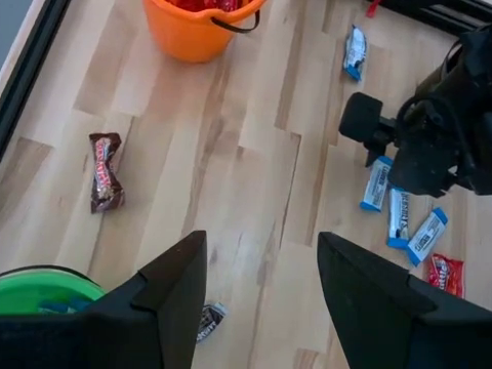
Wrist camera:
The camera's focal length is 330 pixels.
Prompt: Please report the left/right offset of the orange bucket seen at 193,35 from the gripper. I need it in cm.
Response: left 5.8 centimetres

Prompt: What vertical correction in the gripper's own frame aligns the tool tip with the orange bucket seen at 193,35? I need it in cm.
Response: up 9.0 centimetres

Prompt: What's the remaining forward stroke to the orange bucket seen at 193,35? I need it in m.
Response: 0.323 metres

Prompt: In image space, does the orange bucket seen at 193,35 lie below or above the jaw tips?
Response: above

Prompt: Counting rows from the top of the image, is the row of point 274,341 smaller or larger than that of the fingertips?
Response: larger

